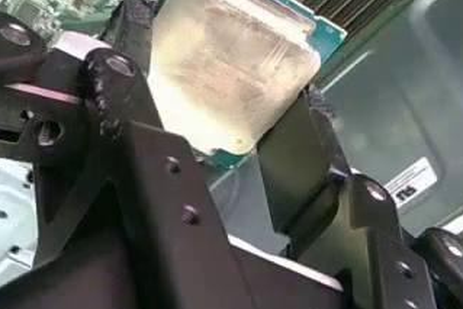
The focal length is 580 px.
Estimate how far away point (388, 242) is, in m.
0.098
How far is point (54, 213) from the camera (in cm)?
10.4
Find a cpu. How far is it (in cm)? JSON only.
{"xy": [227, 61], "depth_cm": 14.3}
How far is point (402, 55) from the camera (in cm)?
30.5
